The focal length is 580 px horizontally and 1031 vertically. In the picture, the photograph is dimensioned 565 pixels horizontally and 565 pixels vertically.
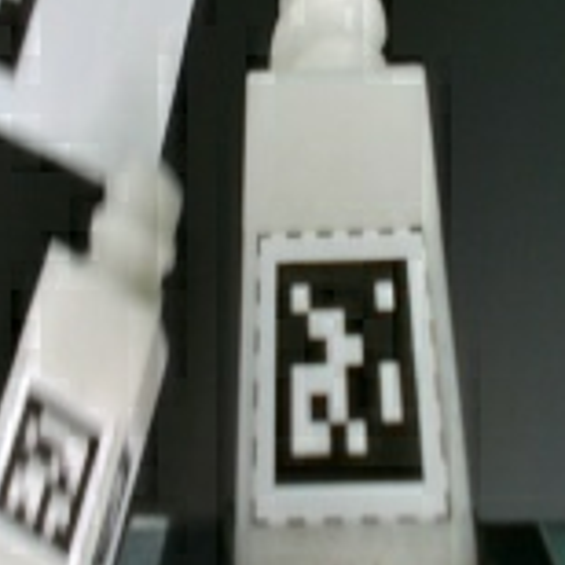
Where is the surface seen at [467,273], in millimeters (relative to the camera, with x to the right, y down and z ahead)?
(65, -2, 202)

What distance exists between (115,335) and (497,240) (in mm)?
132

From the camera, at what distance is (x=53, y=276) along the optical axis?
0.157 meters

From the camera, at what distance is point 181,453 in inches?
7.15

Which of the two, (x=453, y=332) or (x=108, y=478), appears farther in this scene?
(x=453, y=332)

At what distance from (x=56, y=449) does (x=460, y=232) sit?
0.136 m

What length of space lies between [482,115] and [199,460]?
0.408 ft

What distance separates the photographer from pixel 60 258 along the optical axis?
15.8 centimetres

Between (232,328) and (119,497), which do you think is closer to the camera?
(119,497)

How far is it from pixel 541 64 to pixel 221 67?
0.123 m

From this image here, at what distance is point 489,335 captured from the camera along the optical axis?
0.651 feet

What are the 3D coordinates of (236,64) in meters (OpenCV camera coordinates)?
(-0.016, -0.044, 0.206)

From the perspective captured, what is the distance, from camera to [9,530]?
14.5 centimetres

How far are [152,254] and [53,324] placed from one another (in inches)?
1.09

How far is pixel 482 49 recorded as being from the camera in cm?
21.9

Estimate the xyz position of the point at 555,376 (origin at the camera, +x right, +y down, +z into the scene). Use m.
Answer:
(0.095, 0.018, 0.199)

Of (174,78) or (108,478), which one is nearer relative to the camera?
(108,478)

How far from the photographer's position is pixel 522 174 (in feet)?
0.692

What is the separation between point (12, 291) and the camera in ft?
0.605

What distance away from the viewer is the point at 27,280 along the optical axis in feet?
0.608

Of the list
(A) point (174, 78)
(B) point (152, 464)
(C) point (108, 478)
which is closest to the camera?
(C) point (108, 478)

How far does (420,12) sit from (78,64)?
12.4 centimetres

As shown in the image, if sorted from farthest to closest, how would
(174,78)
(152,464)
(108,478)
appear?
1. (174,78)
2. (152,464)
3. (108,478)
